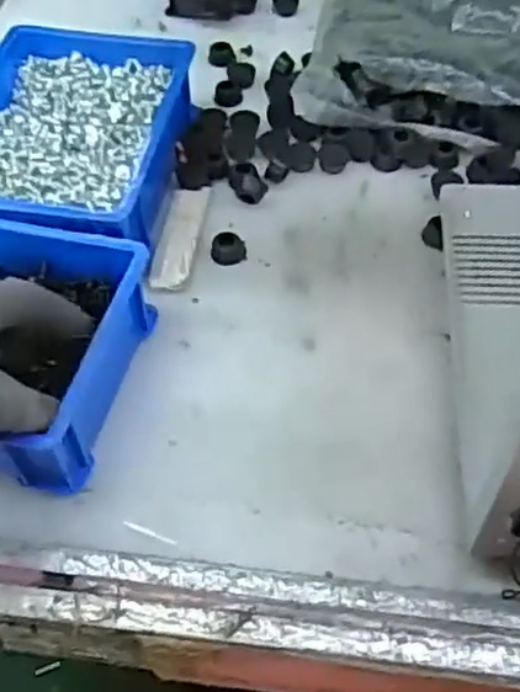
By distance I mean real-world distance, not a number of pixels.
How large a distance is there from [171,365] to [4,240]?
0.13m

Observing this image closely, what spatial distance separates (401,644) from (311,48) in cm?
50.0

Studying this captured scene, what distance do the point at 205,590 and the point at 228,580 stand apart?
0.043 ft

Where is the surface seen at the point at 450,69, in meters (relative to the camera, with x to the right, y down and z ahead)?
(0.141, -0.204, 0.574)

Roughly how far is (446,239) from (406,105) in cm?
14.2

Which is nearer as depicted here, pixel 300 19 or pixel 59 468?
pixel 59 468

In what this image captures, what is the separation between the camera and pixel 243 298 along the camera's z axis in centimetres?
53.8

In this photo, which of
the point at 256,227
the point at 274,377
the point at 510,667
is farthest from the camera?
the point at 256,227

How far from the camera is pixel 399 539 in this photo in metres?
0.43

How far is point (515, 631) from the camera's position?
39.8 cm

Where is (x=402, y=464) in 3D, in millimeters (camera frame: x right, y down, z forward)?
(84, 70, 457)

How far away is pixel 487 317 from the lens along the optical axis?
493mm

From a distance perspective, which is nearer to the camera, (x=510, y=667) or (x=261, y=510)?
(x=510, y=667)

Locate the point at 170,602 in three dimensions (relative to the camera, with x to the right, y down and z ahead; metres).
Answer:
(-0.046, 0.134, 0.417)

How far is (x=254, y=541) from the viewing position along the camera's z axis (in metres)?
0.44

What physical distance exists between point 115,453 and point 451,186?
298 millimetres

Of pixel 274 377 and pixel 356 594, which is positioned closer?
pixel 356 594

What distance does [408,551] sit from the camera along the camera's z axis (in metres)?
0.43

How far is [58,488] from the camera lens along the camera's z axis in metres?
0.46

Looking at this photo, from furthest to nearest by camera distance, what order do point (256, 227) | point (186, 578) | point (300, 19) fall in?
point (300, 19)
point (256, 227)
point (186, 578)

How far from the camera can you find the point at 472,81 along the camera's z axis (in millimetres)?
574

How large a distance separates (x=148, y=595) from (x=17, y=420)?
0.11 metres

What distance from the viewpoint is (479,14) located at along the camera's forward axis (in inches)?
24.36
